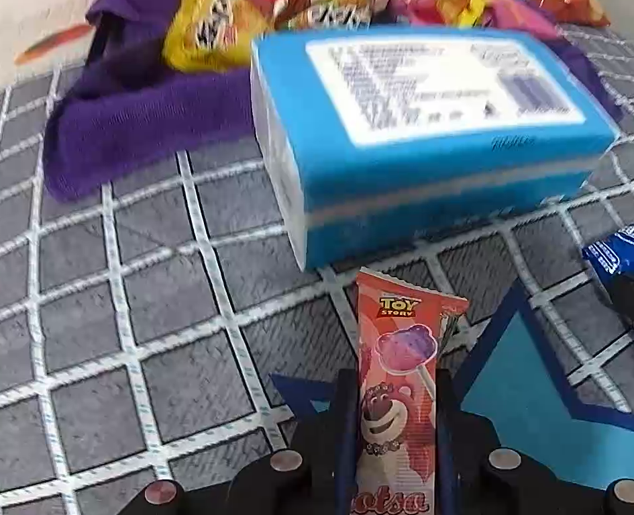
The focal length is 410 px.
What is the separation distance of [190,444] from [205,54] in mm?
200

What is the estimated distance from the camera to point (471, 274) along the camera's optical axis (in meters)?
0.17

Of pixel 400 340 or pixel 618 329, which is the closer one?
pixel 400 340

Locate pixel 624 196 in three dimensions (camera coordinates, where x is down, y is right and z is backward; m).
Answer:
(-0.042, 0.191, -0.206)

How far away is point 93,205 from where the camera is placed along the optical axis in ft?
0.59

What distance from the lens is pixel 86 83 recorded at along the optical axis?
0.17 metres

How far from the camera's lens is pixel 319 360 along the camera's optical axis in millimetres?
147

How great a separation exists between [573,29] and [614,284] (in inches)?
14.90

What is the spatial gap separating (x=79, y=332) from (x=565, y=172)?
227 mm

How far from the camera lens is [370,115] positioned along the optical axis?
0.14 meters

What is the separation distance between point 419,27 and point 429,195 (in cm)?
9.1

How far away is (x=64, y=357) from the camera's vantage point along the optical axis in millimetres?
140

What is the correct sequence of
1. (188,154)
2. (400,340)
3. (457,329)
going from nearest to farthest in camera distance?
1. (400,340)
2. (457,329)
3. (188,154)

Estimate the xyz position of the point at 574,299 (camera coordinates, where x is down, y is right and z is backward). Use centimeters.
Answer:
(1.9, 11.9, -16.5)

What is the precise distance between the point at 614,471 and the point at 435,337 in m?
0.10

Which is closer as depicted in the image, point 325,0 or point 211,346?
point 211,346

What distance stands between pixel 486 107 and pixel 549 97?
0.04m

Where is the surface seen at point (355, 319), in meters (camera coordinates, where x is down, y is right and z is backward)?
(0.024, 0.014, -0.155)

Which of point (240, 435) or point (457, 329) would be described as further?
point (457, 329)

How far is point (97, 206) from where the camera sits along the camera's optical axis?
0.18 metres

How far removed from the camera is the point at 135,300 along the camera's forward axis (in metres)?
0.16

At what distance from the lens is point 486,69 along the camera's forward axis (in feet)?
0.52

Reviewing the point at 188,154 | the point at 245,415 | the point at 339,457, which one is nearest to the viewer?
the point at 339,457
